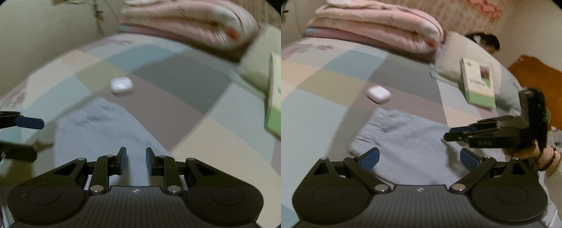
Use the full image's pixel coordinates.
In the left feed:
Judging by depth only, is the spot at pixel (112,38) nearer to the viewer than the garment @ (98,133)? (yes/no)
No

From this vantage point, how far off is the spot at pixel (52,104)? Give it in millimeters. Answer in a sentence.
From where the picture was taken, the spot at pixel (52,104) is about 299 mm away.

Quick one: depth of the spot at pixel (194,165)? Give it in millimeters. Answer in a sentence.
Measured from the camera, the spot at pixel (194,165) is 79 mm away.

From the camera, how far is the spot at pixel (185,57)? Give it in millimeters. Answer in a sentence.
Measured from the camera, the spot at pixel (185,57) is 395 mm away.

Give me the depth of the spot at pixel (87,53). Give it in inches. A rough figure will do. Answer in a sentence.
From the lens, the spot at pixel (87,53) is about 22 in away.

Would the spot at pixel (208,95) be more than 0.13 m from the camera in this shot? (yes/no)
Yes

